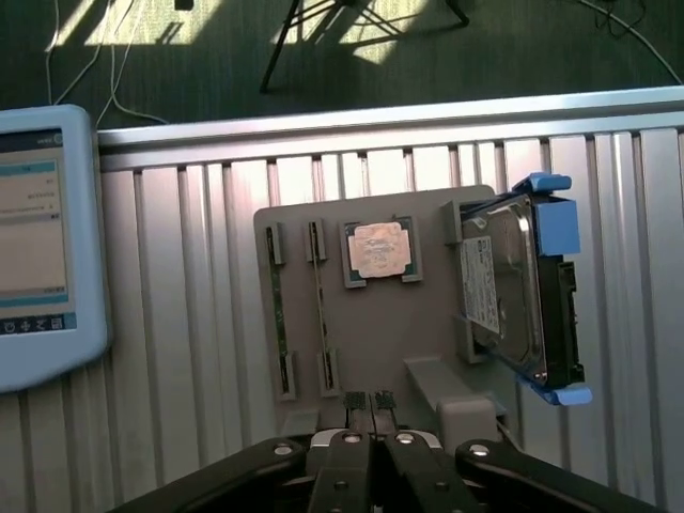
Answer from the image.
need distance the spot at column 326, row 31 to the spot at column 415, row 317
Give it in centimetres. 109.4 cm
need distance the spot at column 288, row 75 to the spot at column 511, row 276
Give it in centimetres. 111.8 cm
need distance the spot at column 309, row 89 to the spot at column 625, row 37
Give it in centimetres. 90.5 cm
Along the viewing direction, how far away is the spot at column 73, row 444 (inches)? 14.7 in
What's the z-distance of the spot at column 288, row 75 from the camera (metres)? 1.185 m
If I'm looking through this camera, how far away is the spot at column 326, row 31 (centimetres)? 119.0 cm
